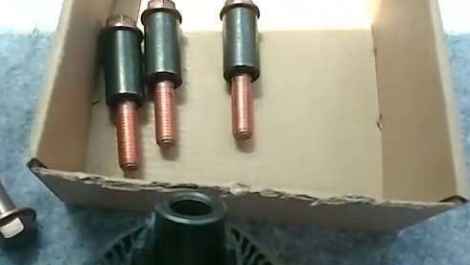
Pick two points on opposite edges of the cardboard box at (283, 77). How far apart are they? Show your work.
True span ≈ 15.4 cm
Opposite edges: (45, 77), (450, 77)
Span in the image = 450 - 45 = 405 px
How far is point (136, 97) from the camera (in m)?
0.197
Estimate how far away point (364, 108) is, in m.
0.221
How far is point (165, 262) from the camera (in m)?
0.115
